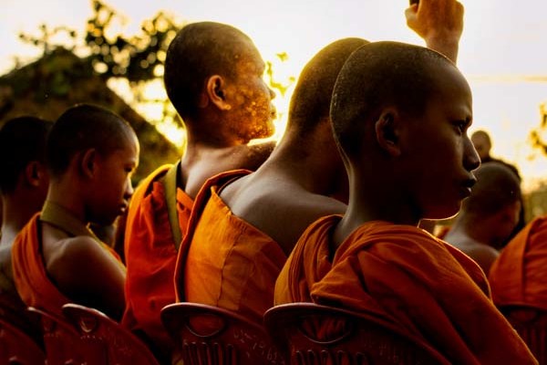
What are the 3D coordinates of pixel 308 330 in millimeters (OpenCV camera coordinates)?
(69, 292, 2191)

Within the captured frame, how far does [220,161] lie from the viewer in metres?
3.80

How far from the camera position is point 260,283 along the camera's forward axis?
9.27 ft

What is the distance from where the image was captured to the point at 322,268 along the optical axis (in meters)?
2.34

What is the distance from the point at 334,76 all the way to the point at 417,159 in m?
0.68

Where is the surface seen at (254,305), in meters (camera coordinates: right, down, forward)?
(-0.05, 0.31, 2.82)

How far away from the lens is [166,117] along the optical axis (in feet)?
28.9

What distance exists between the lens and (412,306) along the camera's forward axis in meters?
2.10

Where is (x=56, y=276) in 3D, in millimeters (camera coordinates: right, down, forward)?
(-898, 387, 4613)

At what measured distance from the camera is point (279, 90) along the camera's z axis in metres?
4.16

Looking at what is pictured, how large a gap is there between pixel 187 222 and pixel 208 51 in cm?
68

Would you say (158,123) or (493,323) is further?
(158,123)

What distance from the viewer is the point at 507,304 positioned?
194 inches

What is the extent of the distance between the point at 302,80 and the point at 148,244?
1.06 m

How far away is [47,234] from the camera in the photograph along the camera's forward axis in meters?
4.83

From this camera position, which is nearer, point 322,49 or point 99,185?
point 322,49

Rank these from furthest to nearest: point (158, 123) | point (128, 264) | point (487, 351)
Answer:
1. point (158, 123)
2. point (128, 264)
3. point (487, 351)

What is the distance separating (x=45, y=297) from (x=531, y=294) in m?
2.10

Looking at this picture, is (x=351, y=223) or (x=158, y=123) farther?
(x=158, y=123)

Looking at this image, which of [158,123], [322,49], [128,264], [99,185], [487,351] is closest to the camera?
[487,351]

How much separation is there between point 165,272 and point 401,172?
153 centimetres

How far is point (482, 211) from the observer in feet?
19.0

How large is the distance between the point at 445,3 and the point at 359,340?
1.34 m
